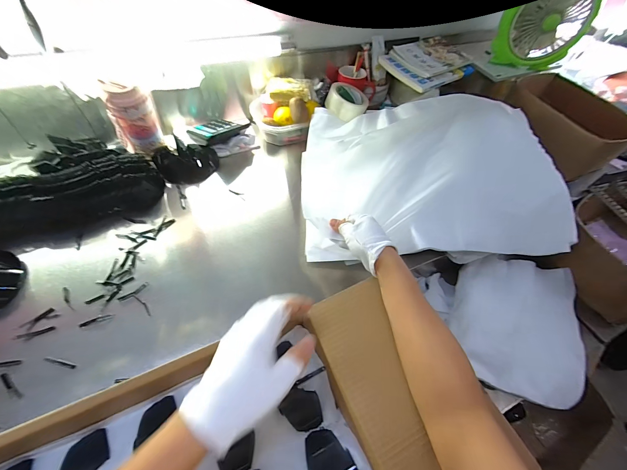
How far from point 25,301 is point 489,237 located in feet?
2.799

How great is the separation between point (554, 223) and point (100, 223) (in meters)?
0.942

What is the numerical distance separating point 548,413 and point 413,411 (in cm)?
76.2

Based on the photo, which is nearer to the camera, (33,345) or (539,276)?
(33,345)

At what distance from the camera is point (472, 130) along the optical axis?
0.631 m

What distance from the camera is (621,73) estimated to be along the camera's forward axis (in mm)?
1271

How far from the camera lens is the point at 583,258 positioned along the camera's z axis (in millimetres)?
692

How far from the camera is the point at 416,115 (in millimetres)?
690

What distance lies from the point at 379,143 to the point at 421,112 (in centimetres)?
16.3

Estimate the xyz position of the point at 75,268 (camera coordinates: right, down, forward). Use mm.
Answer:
(-432, 61, 508)

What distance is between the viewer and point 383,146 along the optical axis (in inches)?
24.73

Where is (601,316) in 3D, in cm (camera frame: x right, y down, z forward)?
(71.3, 20.1, 69.1)

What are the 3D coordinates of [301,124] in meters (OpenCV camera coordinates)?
(-0.032, -0.289, 0.730)

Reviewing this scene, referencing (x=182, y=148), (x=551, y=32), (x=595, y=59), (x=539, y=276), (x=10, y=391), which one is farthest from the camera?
(x=595, y=59)

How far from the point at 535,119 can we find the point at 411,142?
1.590 feet

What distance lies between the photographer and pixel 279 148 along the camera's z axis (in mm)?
787

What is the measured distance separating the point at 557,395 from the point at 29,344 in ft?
3.235

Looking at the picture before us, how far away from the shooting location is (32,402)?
39.3cm

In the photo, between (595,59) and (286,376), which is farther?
(595,59)

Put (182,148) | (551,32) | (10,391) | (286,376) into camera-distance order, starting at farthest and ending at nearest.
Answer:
(551,32) > (182,148) > (10,391) > (286,376)

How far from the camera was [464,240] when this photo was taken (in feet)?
1.765

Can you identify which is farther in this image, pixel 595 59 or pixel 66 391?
pixel 595 59

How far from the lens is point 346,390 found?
1.254 feet
